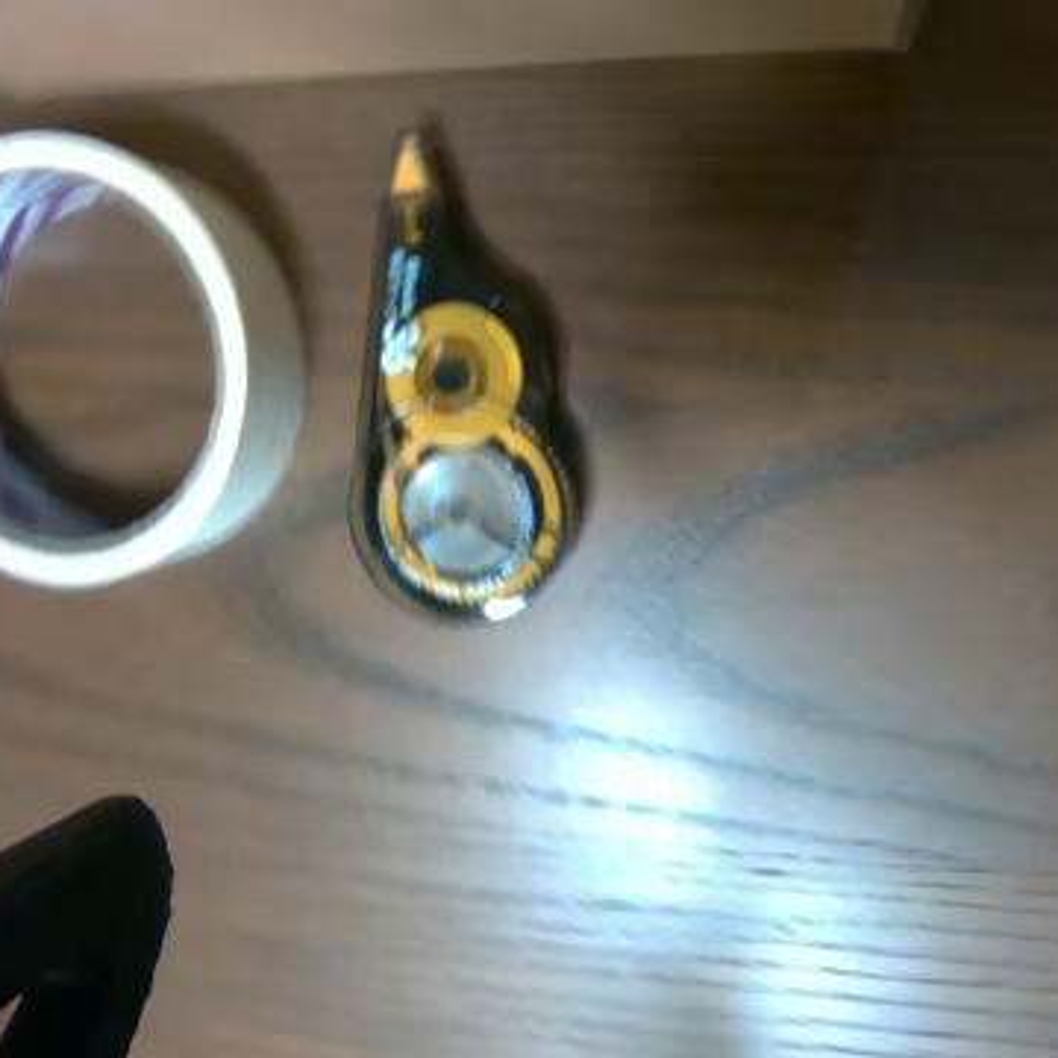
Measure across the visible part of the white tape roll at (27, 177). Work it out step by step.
Actual size ≈ 9.2 cm
Opposite edges: (82, 136), (82, 586)
Size in pixels = 586 - 136 = 450 px
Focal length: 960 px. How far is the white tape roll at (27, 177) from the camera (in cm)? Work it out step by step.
Depth = focal length * actual size / size in pixels = 960 * 9.2 / 450 = 19.6 cm
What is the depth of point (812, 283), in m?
0.190
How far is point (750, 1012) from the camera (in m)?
0.213
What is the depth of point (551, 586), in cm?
20.8
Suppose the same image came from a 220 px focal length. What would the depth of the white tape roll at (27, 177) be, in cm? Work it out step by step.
Depth = focal length * actual size / size in pixels = 220 * 9.2 / 450 = 4.5 cm
